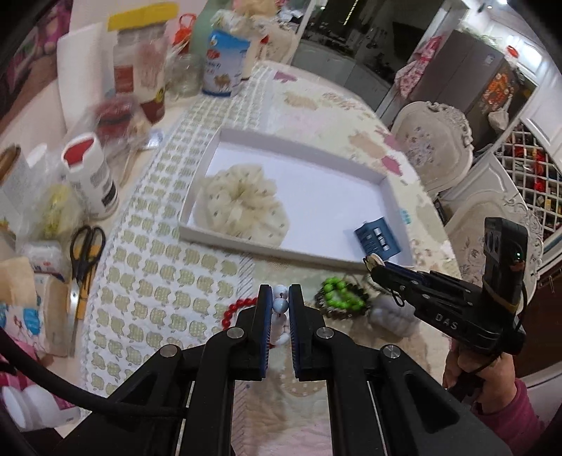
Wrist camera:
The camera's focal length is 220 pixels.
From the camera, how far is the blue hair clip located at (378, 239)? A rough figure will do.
Roughly 314 mm.
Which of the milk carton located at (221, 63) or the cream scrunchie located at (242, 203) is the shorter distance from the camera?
That would be the cream scrunchie.
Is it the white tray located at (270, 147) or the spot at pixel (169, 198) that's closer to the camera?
The spot at pixel (169, 198), I think.
